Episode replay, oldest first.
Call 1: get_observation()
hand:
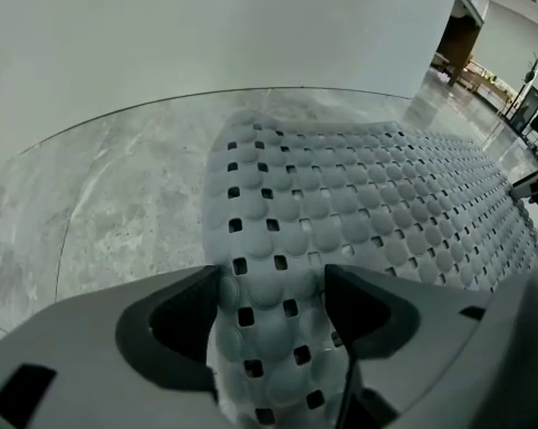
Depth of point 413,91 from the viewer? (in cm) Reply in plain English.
Around 29.6 cm.

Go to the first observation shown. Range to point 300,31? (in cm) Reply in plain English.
That's 17.5 cm.

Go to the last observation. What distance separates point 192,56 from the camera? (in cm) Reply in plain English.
18.3 cm or so.

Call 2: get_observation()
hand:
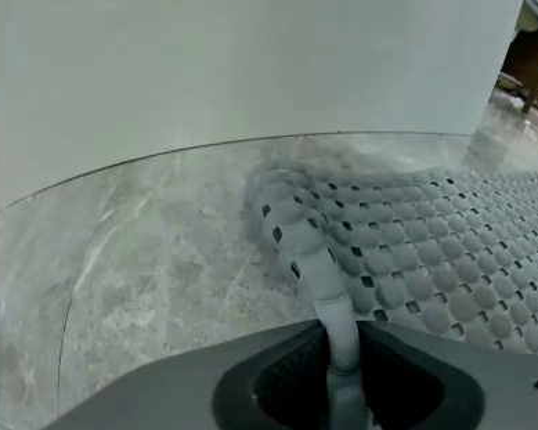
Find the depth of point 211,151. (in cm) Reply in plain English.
It's roughly 31.3 cm from the lens.

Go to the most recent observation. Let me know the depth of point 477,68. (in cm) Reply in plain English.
22.5 cm from the camera.

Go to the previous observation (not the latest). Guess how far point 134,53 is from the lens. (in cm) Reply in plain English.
About 14.8 cm.

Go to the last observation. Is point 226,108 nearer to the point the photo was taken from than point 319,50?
no

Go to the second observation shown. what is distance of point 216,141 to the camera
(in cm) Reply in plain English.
It's 33.4 cm away.

